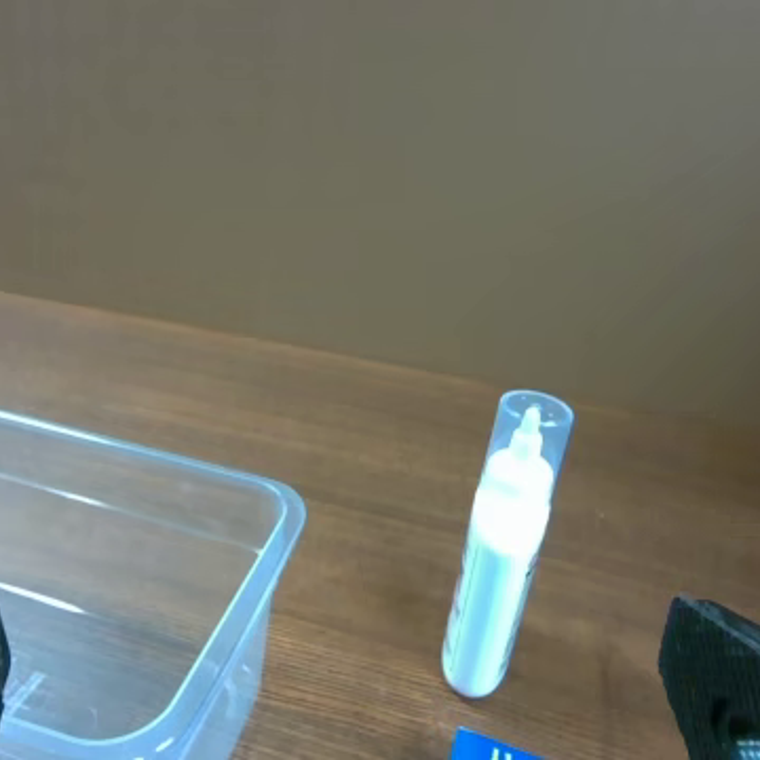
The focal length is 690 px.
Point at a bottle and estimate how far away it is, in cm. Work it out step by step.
Position in the image: (530, 435)
Opposite edges: (469, 536), (537, 553)
Span in pixels = √((537 − 469)² + (553 − 536)²) = 70 px
True span ≈ 2.7 cm
Depth = focal length × true span ÷ span in pixels = 690 × 2.7 ÷ 70 = 26.6 cm
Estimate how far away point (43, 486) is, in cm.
29.2
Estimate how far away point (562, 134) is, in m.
0.513
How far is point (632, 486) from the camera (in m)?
0.486
